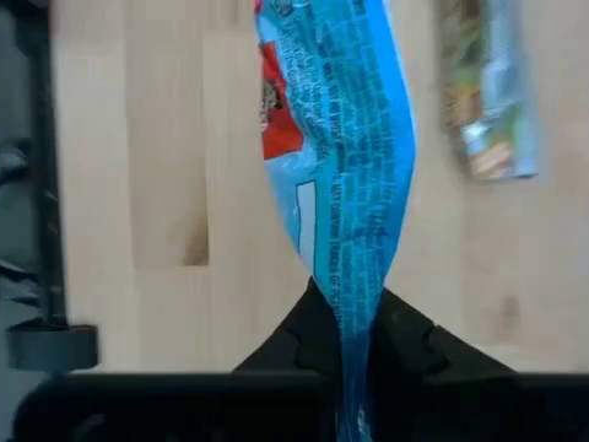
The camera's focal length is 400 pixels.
<question>Find the real distance, not the image one, between pixel <367, 108> and pixel <512, 102>. In centimetres, please.</question>
<answer>15 centimeters.</answer>
<question>Less than 3 centimeters from the camera: is that where the blue-and-white bar at <339, 146> is? Yes or no?</question>
<answer>No.</answer>
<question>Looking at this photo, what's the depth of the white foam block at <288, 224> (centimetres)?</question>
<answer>I can't spot any white foam block.</answer>
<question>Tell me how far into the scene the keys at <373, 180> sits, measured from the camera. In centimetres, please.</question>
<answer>No keys in view, so I can't say.</answer>
<question>How far away does pixel <201, 222> sit from the point where this was shot (centimetres)?</question>
<answer>23 centimeters.</answer>
